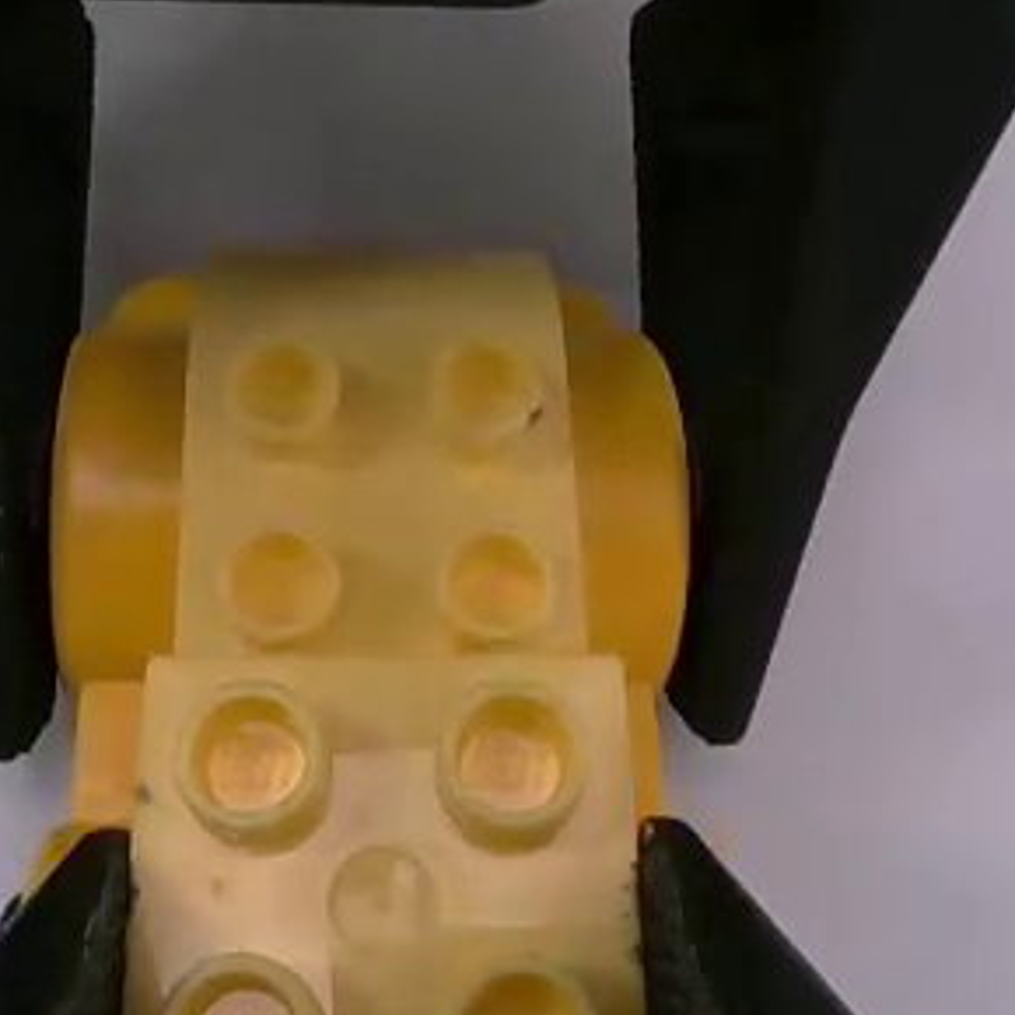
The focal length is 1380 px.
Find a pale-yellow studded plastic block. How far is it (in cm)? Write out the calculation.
Location: (383, 1013)
Edges: (131, 939), (635, 939)
Span in pixels = 635 − 131 = 504 px
True span ≈ 3.2 cm
Depth = focal length × true span ÷ span in pixels = 1380 × 3.2 ÷ 504 = 8.8 cm
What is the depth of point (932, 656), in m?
0.144
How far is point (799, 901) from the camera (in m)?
0.133
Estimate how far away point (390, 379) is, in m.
0.107
